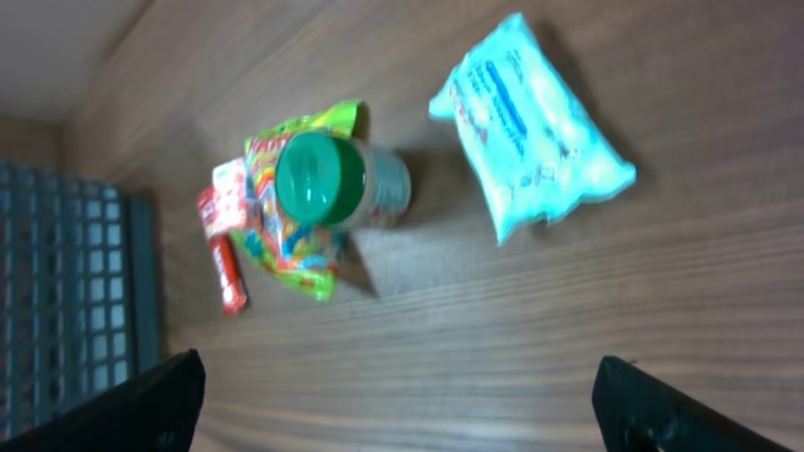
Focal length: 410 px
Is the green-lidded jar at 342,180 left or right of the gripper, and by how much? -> 0.036 metres to the left
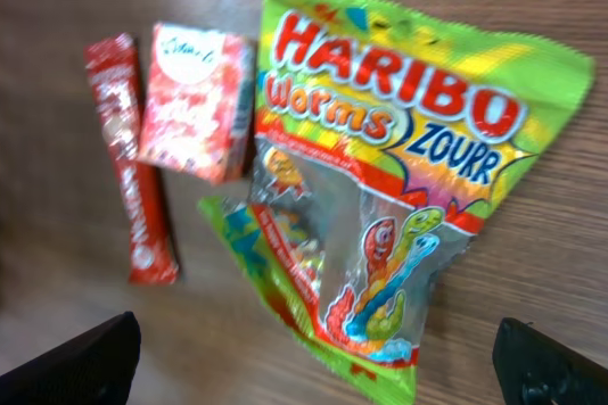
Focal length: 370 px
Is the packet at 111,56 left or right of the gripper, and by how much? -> 0.126 metres to the left
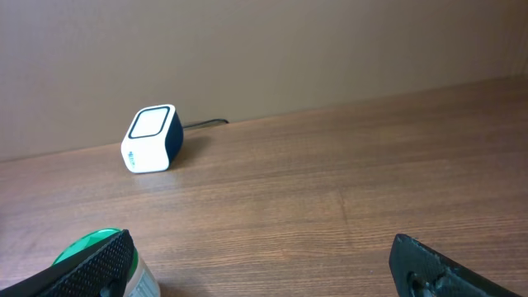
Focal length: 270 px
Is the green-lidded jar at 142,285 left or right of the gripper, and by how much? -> 0.102 metres to the left
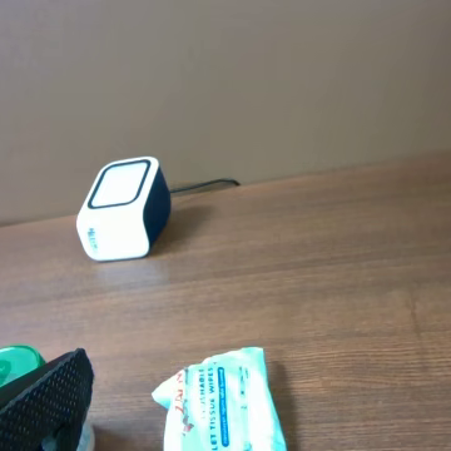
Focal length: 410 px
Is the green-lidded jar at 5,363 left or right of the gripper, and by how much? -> 0.170 metres to the left
